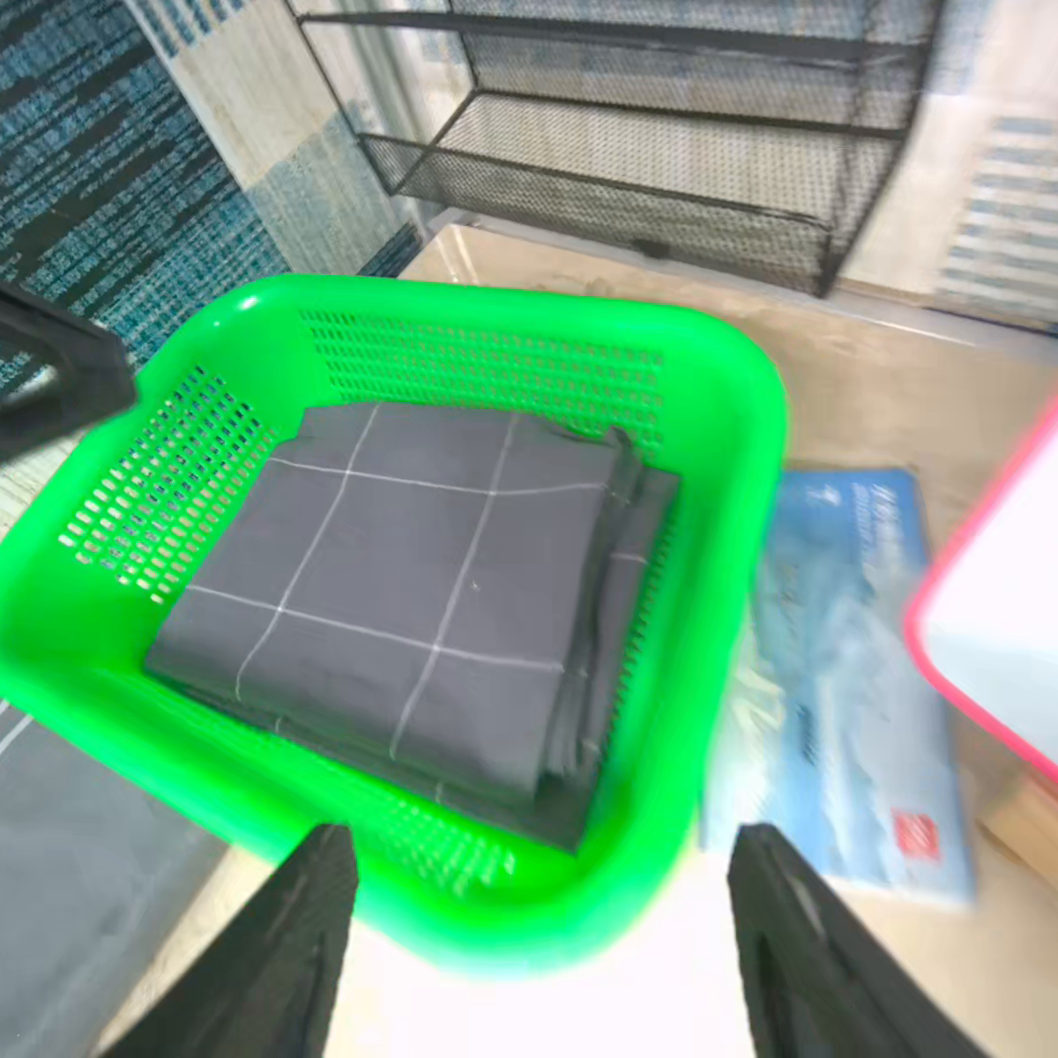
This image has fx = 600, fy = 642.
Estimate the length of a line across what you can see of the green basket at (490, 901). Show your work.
Physical span ≈ 27.1 cm
Edge pixels: (251, 849), (578, 297)
Span in pixels = √((578 - 251)² + (849 - 297)²) = 642 px
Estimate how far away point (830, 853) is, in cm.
23.7
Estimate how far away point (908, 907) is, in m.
0.237
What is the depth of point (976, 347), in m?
0.364
